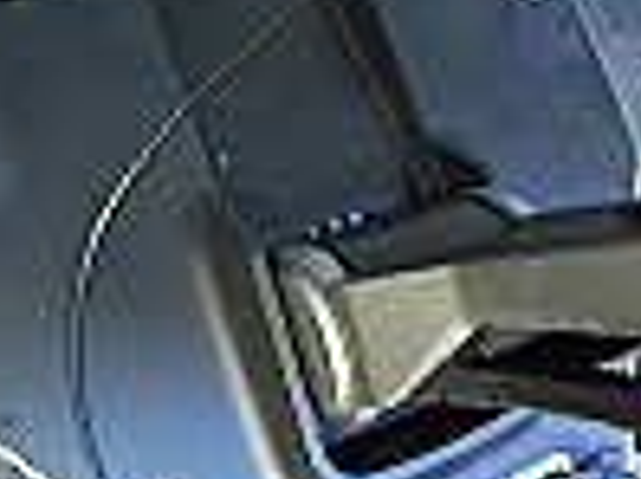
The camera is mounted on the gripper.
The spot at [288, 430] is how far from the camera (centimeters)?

Somewhere near 37.9 cm.

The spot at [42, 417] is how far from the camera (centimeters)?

Somewhere near 34.3 cm.

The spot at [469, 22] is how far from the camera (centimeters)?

Somewhere near 55.4 cm.

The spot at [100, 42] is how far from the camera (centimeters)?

Somewhere near 41.6 cm.

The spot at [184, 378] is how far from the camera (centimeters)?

Somewhere near 37.8 cm.

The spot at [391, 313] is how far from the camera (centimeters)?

Somewhere near 30.1 cm.

